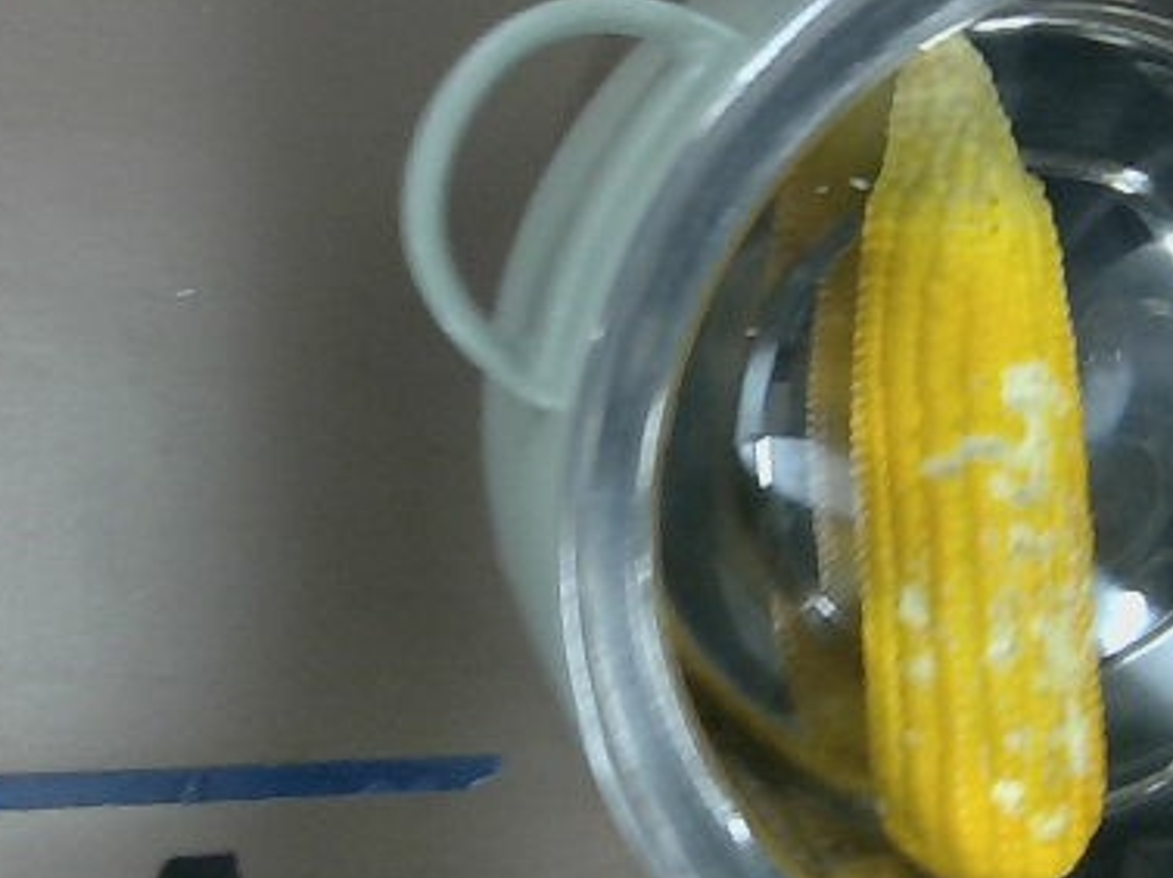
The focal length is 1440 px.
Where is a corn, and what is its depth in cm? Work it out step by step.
Location: (962, 421)
Edges: (858, 473), (1085, 459)
Apparent size = √((1085 - 858)² + (473 - 459)²) = 227 px
Actual size ≈ 4.5 cm
Depth = focal length · actual size / apparent size = 1440 · 4.5 / 227 = 28.5 cm
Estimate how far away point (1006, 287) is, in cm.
28.6
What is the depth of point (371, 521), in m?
0.37
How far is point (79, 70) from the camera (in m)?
0.34
